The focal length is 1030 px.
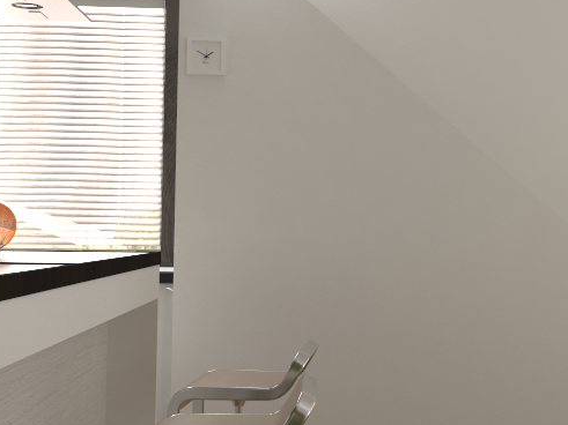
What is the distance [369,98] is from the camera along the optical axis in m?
4.92

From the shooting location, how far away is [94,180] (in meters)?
5.25

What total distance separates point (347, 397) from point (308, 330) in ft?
1.22

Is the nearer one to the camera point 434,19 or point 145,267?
point 145,267

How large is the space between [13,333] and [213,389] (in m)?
1.05

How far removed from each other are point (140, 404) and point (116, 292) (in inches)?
41.9

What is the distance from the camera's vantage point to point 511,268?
4890mm

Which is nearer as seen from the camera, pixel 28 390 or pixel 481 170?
pixel 28 390

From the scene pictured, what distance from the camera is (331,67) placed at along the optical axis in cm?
493

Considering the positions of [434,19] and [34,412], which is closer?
[34,412]

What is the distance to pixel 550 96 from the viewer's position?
16.1 ft

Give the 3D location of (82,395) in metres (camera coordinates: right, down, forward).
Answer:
(-0.75, 0.68, 3.95)

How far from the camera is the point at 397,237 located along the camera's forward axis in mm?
4909

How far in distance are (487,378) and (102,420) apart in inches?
71.0

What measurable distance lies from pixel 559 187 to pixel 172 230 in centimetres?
192

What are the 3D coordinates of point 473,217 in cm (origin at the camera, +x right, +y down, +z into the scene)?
(92, 3, 490)

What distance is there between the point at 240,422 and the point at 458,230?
247cm

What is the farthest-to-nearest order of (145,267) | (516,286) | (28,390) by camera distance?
(516,286) → (145,267) → (28,390)

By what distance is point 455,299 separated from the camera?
489cm

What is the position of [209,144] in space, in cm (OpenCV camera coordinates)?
(-35, -32, 494)

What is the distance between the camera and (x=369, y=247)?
4.91 metres

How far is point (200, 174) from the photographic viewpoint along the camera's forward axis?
16.2ft

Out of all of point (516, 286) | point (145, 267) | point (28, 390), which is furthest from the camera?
point (516, 286)
